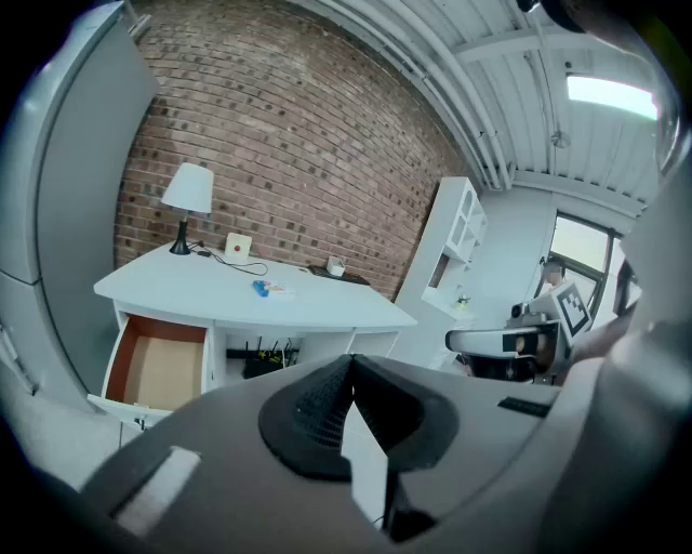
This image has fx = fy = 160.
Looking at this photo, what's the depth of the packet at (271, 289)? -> 0.537 meters.
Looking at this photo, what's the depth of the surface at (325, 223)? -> 1.025 meters.
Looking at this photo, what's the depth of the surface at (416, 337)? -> 1.323 meters.
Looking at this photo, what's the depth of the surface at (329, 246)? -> 1.097 meters.
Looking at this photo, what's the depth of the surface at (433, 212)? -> 1.397 meters.
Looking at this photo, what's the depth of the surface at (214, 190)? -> 0.641 meters.
